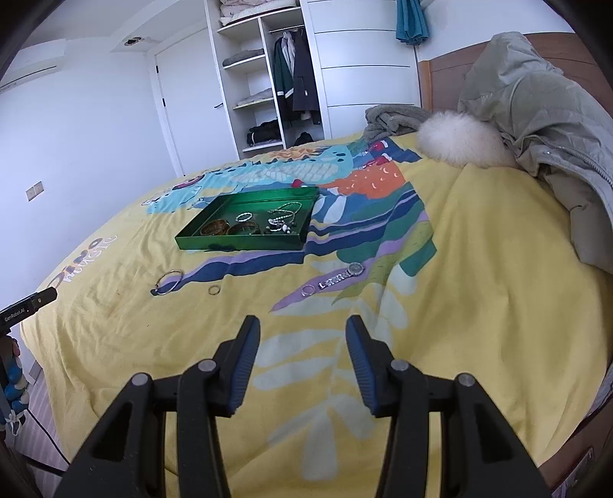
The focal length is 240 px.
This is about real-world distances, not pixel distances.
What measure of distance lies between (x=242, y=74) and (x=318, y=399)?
2.345m

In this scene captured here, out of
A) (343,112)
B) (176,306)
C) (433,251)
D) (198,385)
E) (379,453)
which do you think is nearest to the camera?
(198,385)

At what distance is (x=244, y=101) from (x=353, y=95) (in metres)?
0.879

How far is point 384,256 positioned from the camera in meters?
0.326

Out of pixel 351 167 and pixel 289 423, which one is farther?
pixel 351 167

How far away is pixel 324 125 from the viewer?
1.484 m

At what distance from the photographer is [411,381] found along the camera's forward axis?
65 mm

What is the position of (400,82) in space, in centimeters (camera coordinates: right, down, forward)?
(66.7, -120.7, 118.0)

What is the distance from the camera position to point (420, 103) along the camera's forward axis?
1241 millimetres

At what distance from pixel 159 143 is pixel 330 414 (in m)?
2.944

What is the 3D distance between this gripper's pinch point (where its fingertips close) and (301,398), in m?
0.129

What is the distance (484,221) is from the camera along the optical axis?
0.675ft

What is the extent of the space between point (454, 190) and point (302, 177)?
0.517 m

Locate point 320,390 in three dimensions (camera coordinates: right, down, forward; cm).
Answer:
(1.7, 13.3, 20.8)

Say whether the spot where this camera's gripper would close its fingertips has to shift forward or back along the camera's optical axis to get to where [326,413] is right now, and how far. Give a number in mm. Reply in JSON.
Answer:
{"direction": "forward", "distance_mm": 50}

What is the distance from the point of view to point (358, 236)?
0.397m

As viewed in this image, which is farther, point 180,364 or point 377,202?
point 377,202

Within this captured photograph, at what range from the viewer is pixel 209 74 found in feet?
5.545

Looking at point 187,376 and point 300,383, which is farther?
point 300,383

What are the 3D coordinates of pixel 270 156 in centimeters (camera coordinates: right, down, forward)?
(-17.3, -52.6, 113.2)

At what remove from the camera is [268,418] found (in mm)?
193

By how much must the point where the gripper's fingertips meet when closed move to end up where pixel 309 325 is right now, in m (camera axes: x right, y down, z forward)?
(0.006, 0.045, 0.146)

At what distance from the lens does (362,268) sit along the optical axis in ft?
1.135

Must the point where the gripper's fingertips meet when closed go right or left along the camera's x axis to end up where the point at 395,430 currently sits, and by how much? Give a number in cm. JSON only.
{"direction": "right", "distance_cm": 2.4}

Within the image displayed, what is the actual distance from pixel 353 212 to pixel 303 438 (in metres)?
0.407

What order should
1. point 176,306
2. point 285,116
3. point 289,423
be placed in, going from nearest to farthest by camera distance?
point 289,423
point 176,306
point 285,116

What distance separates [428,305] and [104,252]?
35.93 inches
